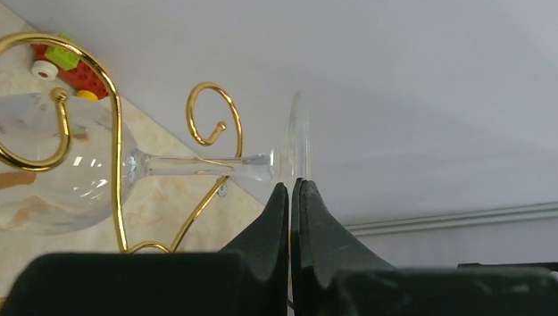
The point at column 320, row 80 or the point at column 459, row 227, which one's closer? The point at column 320, row 80
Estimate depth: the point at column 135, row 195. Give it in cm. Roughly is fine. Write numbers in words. Sixty-two centimetres
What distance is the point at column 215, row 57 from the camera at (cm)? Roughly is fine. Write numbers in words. Fifty-four centimetres
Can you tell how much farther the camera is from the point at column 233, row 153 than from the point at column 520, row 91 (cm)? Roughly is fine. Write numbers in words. Twenty-two centimetres
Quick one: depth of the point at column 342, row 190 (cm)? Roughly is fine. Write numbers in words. Ninety-two centimetres
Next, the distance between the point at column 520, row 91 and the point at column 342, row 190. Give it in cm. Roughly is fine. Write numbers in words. Forty-five centimetres
